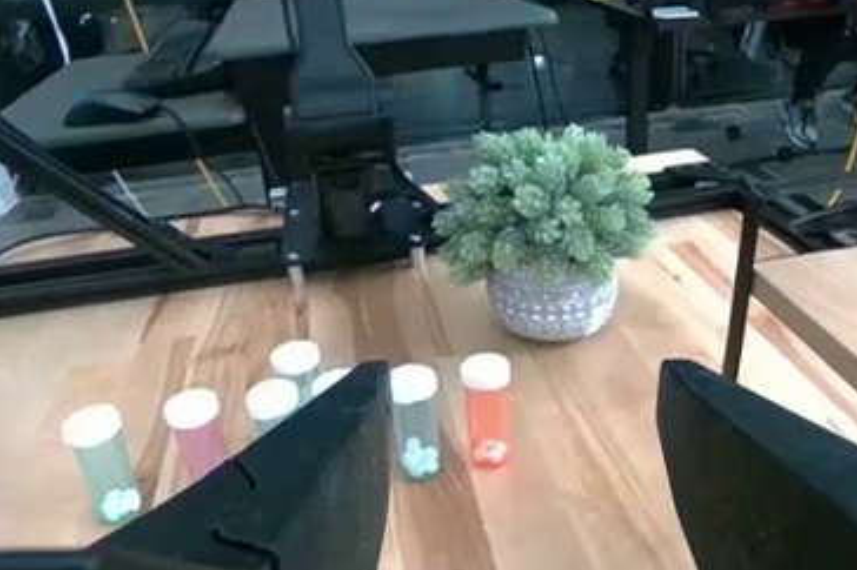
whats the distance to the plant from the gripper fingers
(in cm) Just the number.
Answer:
37.8
